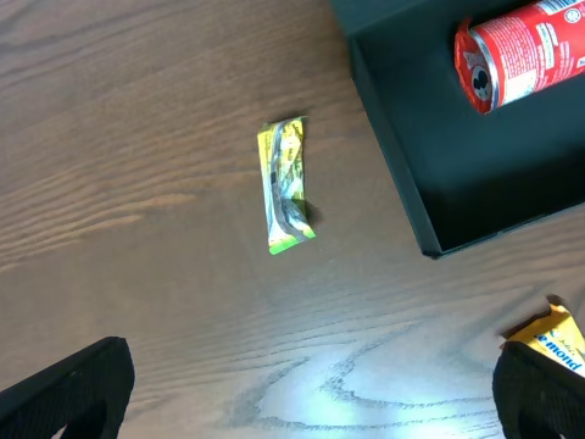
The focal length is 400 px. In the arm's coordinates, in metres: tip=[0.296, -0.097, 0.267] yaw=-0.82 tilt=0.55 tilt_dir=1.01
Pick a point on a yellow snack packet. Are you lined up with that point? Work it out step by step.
Yellow snack packet: at (552, 335)
Going straight down, the gripper lands at: (354, 279)
Error right in the image ~ 0.159 m
Error up in the image ~ -0.040 m
Image right, in the arm's axes = (cos(yaw), sin(yaw)) = (cos(-0.82), sin(-0.82)) = (0.682, -0.731)
Image up, in the arm's axes = (-sin(yaw), cos(yaw)) = (0.731, 0.682)
Move = error right * image right + error up * image up = 0.159 * (0.682, -0.731) + (-0.040) * (0.731, 0.682) = (0.079, -0.144) m
Goal = tip + move = (0.296, -0.097) + (0.079, -0.144) = (0.375, -0.241) m
Length of the move = sqrt(0.079**2 + (-0.144)**2) = 0.164 m
Lined up (within 0.02 m)? 0.164 >= 0.02, so no
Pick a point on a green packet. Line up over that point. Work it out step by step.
Green packet: at (280, 135)
Going straight down, the gripper lands at: (354, 279)
Error right in the image ~ -0.064 m
Error up in the image ~ 0.128 m
Image right, in the arm's axes = (cos(yaw), sin(yaw)) = (cos(-0.82), sin(-0.82)) = (0.682, -0.731)
Image up, in the arm's axes = (-sin(yaw), cos(yaw)) = (0.731, 0.682)
Move = error right * image right + error up * image up = -0.064 * (0.682, -0.731) + 0.128 * (0.731, 0.682) = (0.050, 0.134) m
Goal = tip + move = (0.296, -0.097) + (0.050, 0.134) = (0.346, 0.037) m
Length of the move = sqrt(0.050**2 + 0.134**2) = 0.143 m
Lined up to begin with (within 0.02 m)? 0.143 >= 0.02, so no
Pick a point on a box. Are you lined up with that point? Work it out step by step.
Box: at (495, 170)
Going straight down, the gripper lands at: (354, 279)
Error right in the image ~ 0.125 m
Error up in the image ~ 0.098 m
Image right, in the arm's axes = (cos(yaw), sin(yaw)) = (cos(-0.82), sin(-0.82)) = (0.682, -0.731)
Image up, in the arm's axes = (-sin(yaw), cos(yaw)) = (0.731, 0.682)
Move = error right * image right + error up * image up = 0.125 * (0.682, -0.731) + 0.098 * (0.731, 0.682) = (0.157, -0.025) m
Goal = tip + move = (0.296, -0.097) + (0.157, -0.025) = (0.453, -0.122) m
Length of the move = sqrt(0.157**2 + (-0.025)**2) = 0.159 m
Lined up (within 0.02 m)? 0.159 >= 0.02, so no
